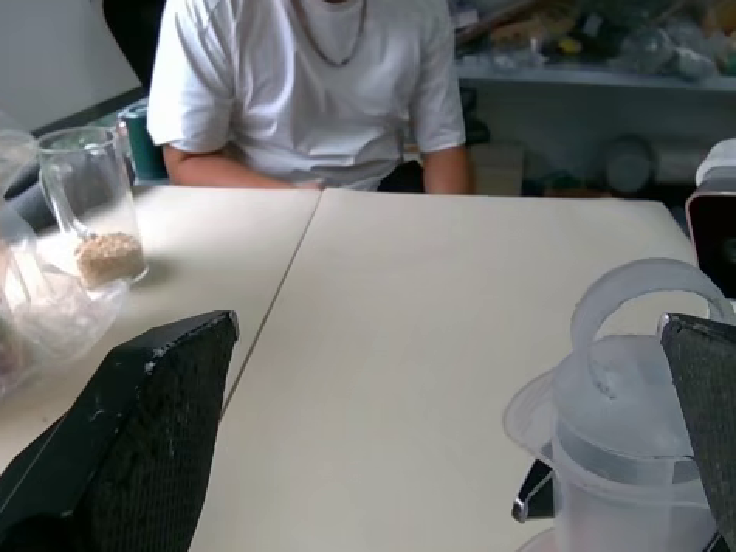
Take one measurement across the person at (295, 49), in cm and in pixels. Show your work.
True size: about 45.9 cm
Endpoints: (156, 45), (452, 55)
Size in the image = sqrt((452 - 156)^2 + (55 - 45)^2) = 296 px
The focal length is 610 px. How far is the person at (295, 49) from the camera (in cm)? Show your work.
Distance = focal length * true size / size in the image = 610 * 45.9 / 296 = 94.6 cm
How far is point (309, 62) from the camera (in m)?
0.92
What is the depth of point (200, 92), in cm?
92.8
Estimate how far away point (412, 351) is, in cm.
44.5
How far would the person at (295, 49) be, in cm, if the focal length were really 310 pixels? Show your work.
Distance = focal length * true size / size in the image = 310 * 45.9 / 296 = 48.1 cm
